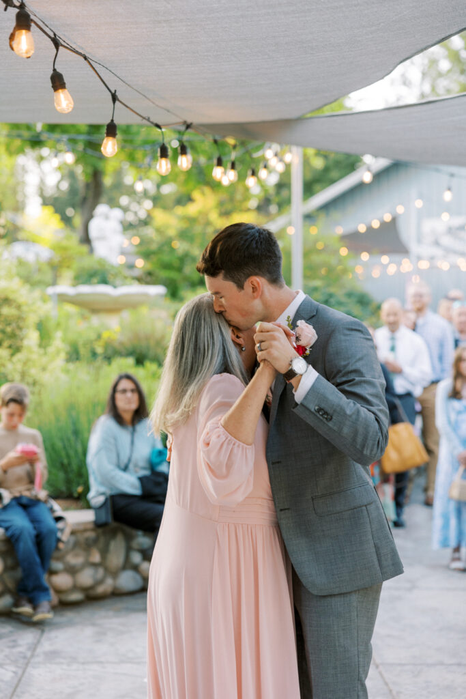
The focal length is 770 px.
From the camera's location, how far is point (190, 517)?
243 centimetres

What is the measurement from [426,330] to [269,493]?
6.28m

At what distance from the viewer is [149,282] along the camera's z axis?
1722cm

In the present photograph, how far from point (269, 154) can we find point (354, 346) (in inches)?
158

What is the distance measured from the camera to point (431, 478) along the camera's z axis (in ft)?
26.8

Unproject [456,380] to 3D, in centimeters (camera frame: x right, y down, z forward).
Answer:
(178, 25, 615)

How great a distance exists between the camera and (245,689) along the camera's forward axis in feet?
7.73

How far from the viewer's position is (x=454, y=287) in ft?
47.0

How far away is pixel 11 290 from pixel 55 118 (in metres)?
4.68

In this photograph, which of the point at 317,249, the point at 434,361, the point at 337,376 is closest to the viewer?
the point at 337,376

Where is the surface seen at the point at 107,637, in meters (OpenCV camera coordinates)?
(-0.77, 1.76, 4.69)

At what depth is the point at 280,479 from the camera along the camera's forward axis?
2402mm

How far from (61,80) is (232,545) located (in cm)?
164

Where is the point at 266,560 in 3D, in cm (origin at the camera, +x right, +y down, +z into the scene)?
(10, 66, 241)

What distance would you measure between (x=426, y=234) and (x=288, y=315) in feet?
41.4

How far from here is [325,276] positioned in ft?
48.5

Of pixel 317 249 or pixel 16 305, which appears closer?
pixel 16 305

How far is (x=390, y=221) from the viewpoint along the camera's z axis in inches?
608

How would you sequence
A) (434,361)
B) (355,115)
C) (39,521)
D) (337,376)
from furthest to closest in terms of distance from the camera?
1. (434,361)
2. (39,521)
3. (355,115)
4. (337,376)

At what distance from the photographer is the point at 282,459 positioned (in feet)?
7.86

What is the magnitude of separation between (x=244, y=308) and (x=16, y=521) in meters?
3.12

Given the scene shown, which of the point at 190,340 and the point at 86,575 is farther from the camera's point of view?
the point at 86,575

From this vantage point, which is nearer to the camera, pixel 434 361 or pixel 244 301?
pixel 244 301
